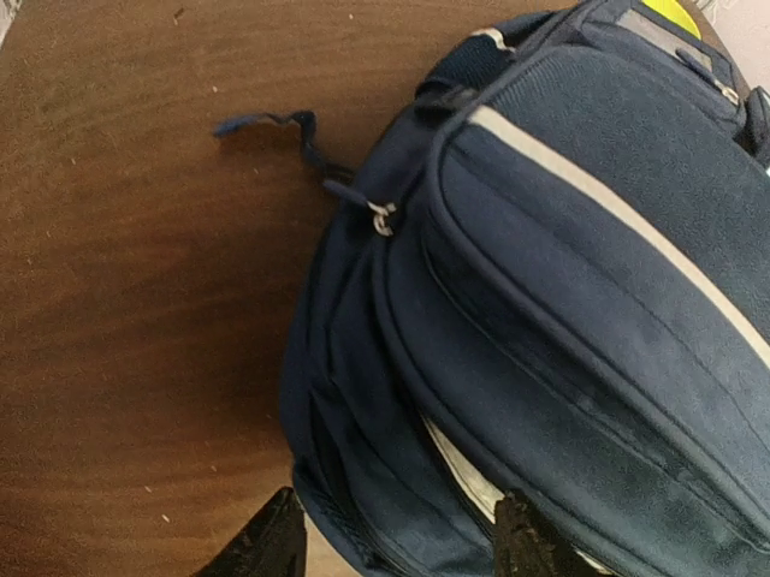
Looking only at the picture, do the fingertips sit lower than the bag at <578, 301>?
yes
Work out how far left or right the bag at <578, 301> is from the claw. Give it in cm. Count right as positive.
4.8
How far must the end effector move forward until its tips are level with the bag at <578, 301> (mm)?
30
